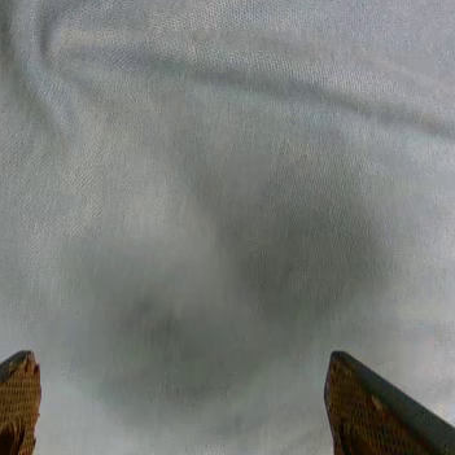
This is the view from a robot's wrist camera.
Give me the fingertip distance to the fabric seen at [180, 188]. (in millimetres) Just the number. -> 84
